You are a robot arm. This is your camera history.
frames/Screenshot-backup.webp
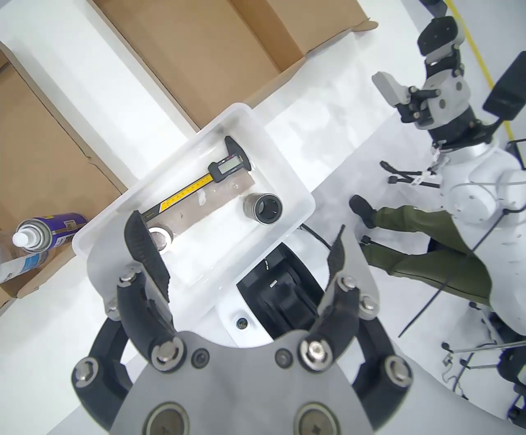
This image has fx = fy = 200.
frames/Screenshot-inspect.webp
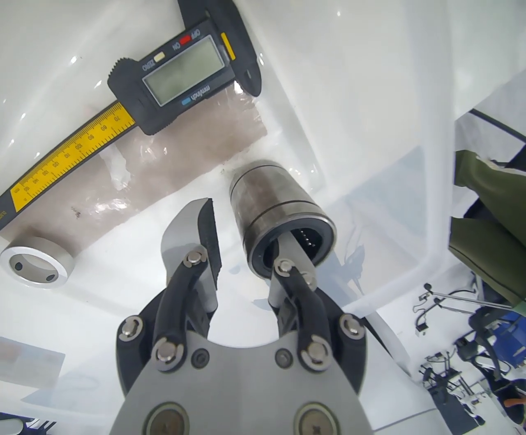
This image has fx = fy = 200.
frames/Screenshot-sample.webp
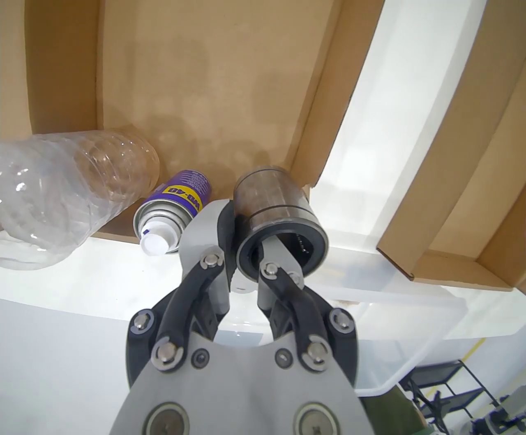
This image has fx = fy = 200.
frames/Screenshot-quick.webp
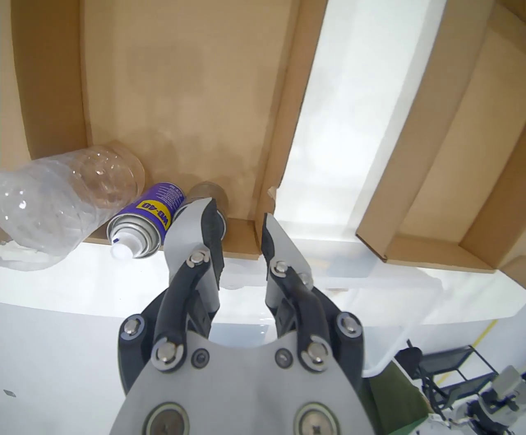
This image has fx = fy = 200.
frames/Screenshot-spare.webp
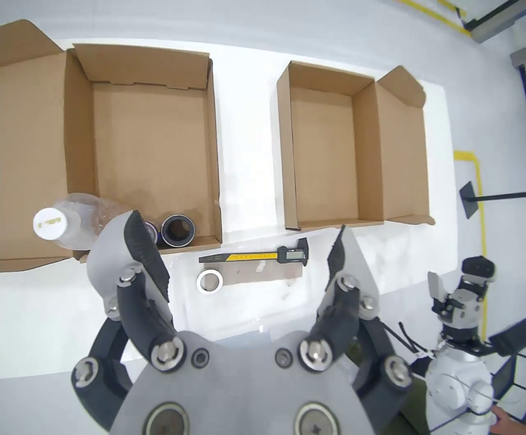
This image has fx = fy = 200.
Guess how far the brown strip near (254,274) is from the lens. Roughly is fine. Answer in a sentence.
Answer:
The distance between the lens and the brown strip near (254,274) is 41 centimetres.
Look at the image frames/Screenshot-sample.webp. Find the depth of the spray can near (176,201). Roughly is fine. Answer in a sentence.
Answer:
The distance from the camera to the spray can near (176,201) is 14 centimetres.
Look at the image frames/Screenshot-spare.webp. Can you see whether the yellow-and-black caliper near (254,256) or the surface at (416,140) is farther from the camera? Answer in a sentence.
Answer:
Between the yellow-and-black caliper near (254,256) and the surface at (416,140), the greater distance from the camera belongs to the surface at (416,140).
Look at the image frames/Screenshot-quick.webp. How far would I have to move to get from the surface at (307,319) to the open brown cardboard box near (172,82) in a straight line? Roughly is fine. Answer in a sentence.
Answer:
A straight line from the surface at (307,319) to the open brown cardboard box near (172,82) would be 23 centimetres long.
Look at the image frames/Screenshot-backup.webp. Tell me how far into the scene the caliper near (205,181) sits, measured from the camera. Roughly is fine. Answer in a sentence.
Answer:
The distance between the lens and the caliper near (205,181) is 35 centimetres.
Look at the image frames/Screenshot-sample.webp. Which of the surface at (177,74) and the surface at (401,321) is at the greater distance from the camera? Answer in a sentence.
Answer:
Between the surface at (177,74) and the surface at (401,321), the one lying at greater depth is the surface at (401,321).
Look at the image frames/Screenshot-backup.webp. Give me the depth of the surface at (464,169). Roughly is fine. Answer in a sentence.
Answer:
The surface at (464,169) is at a depth of 25 centimetres.
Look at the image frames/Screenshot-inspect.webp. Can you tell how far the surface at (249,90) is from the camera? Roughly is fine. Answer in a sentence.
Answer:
Along the camera's viewing axis, the surface at (249,90) is 11 centimetres out.
